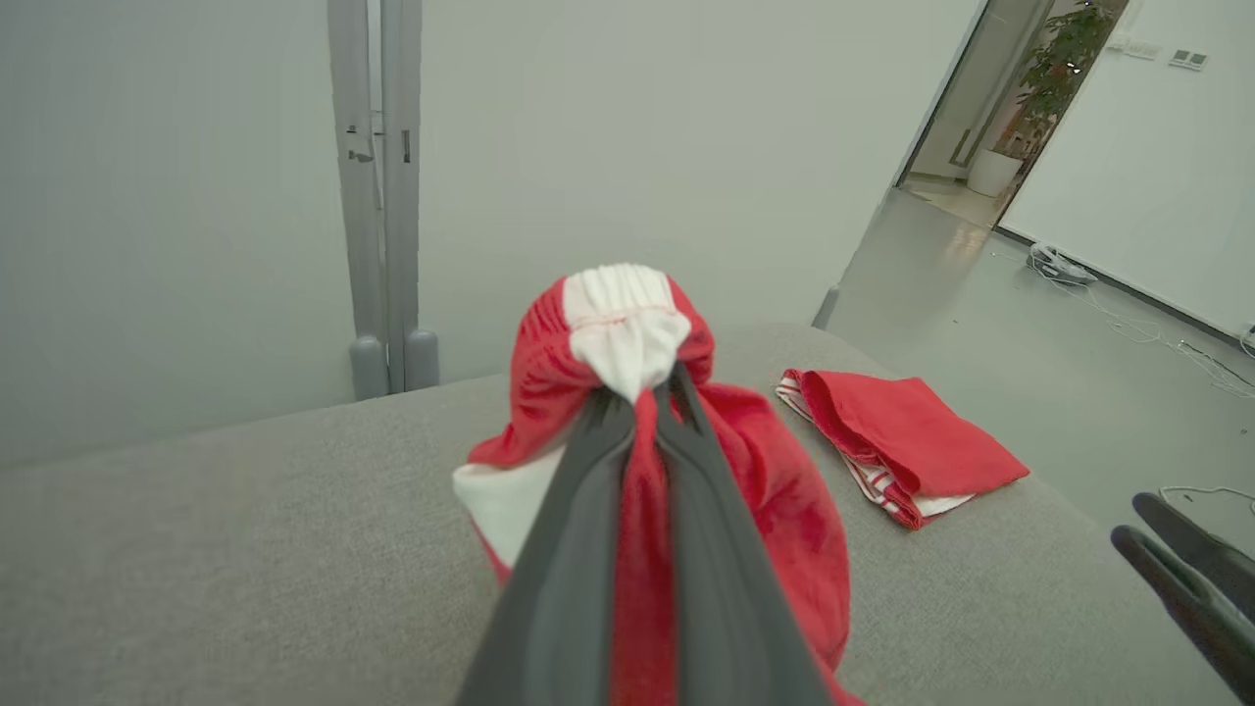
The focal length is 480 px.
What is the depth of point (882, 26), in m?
0.784
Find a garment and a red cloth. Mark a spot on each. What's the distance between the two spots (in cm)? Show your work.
Garment: at (926, 459), depth ≈ 40.3 cm
Red cloth: at (551, 378), depth ≈ 9.4 cm
Gap across the image ≈ 28.9 cm
Depth gap = 40.3 - 9.4 = 30.9 cm
Distance = √(gap across the image² + depth gap²) = √(28.9² + 30.9²) = 42.3 cm
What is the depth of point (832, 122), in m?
0.848
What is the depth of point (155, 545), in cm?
23.8
